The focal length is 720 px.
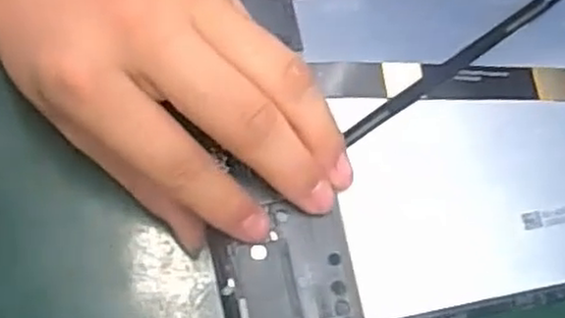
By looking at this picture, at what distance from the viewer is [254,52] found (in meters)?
0.240

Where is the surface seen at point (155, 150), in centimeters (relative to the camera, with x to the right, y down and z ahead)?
(-4.2, -0.2, 23.7)

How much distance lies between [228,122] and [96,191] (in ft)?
0.270

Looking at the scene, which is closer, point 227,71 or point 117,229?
point 227,71

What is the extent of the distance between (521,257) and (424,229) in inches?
1.52

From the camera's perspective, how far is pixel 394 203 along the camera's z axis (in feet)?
0.925

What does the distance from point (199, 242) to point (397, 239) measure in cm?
7.6

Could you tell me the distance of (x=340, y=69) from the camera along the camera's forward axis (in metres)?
0.291

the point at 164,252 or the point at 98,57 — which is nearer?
the point at 98,57

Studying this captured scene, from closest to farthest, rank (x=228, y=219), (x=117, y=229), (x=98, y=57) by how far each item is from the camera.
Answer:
(x=98, y=57), (x=228, y=219), (x=117, y=229)

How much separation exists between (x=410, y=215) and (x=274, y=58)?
8.4 centimetres

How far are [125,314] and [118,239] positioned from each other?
0.030 metres

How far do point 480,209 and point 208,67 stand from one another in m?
0.123

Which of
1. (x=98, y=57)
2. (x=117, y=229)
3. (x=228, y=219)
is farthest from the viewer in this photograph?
(x=117, y=229)

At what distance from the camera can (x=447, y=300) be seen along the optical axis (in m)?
0.271

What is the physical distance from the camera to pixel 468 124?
291mm

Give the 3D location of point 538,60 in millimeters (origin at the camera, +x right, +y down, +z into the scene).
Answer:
(103, -39, 301)

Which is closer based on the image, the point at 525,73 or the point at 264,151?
the point at 264,151

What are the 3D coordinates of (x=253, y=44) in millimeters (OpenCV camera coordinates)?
(-10, -37, 241)

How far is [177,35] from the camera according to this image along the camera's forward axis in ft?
0.751

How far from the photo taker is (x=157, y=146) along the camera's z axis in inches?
9.32

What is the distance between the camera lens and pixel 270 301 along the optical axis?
0.261 m

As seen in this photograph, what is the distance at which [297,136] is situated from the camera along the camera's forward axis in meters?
0.248
